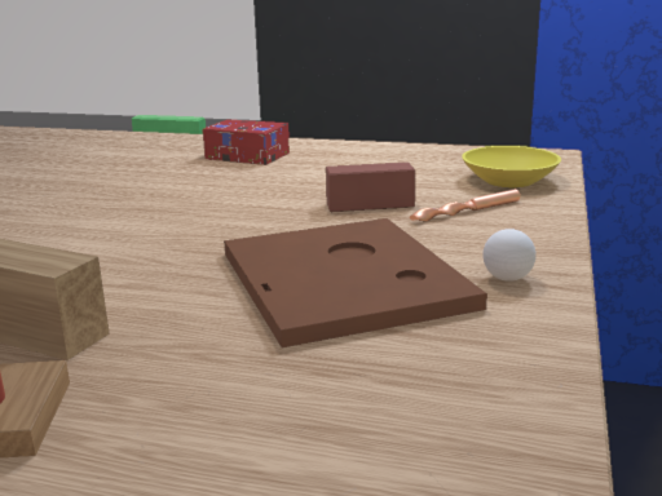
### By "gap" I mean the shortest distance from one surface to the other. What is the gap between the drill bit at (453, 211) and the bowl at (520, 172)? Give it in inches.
1

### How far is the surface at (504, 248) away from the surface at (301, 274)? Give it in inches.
6

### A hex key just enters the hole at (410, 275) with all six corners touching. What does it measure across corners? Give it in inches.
1

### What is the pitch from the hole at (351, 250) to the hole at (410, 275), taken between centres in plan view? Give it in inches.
3

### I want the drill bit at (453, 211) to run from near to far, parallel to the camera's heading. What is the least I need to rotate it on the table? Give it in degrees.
61

